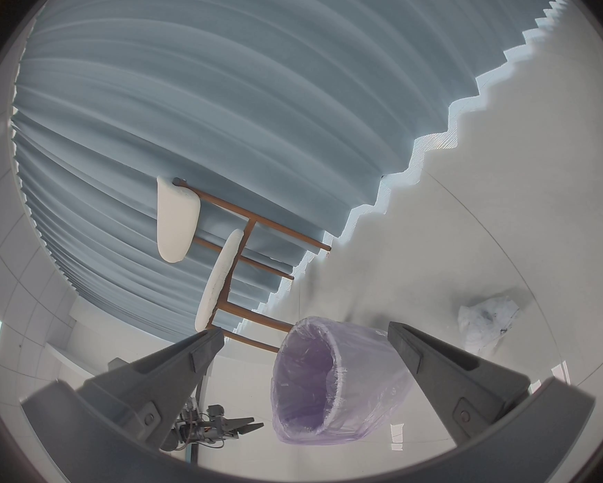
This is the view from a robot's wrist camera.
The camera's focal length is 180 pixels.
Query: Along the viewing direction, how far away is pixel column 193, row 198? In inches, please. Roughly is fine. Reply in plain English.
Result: The scene depth at pixel column 193, row 198 is 23 inches.
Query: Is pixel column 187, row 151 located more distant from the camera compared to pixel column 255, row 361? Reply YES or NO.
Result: NO.
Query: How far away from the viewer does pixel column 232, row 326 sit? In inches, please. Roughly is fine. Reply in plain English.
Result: Judging by eye, pixel column 232, row 326 is 68 inches from the camera.
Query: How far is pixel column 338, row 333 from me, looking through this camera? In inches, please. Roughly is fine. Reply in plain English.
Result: Judging by eye, pixel column 338, row 333 is 11 inches from the camera.
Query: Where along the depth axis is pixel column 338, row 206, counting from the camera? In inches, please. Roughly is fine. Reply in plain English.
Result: Pixel column 338, row 206 appears at a camera distance of 30 inches.
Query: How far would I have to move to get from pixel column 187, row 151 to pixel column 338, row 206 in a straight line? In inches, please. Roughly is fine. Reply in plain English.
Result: The distance of pixel column 187, row 151 from pixel column 338, row 206 is about 25 inches.
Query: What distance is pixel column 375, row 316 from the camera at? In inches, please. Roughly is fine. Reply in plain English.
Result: The camera is separated from pixel column 375, row 316 by 19 inches.
